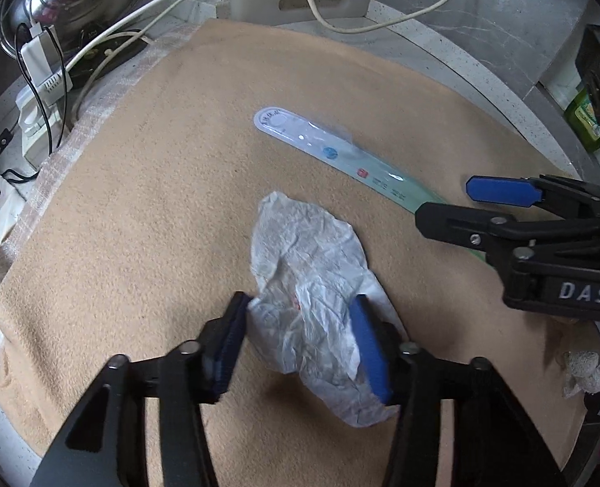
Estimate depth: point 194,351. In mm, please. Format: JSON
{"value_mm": 73}

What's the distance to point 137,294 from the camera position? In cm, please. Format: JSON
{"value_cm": 11.2}

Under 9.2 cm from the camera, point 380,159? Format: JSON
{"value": false}

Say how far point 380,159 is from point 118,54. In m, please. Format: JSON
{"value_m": 0.340}

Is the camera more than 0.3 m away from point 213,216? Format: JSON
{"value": false}

